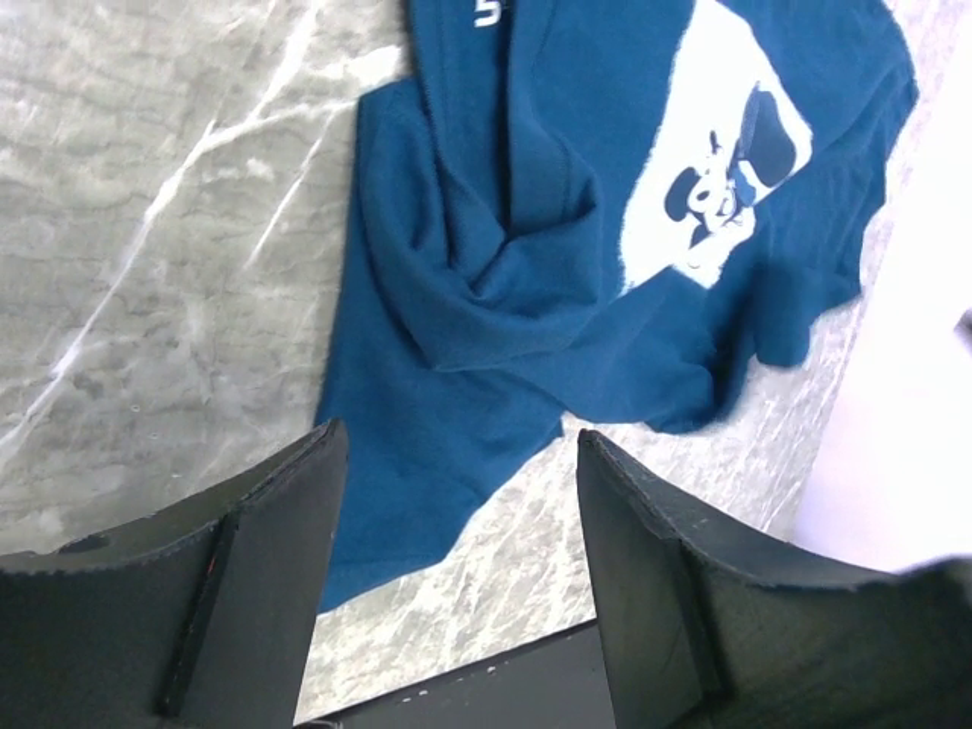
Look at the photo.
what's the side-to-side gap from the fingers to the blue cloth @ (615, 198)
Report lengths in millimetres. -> 66 millimetres right, more or less.
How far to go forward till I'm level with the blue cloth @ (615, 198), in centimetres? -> Roughly 16.0 centimetres ahead of the tips.
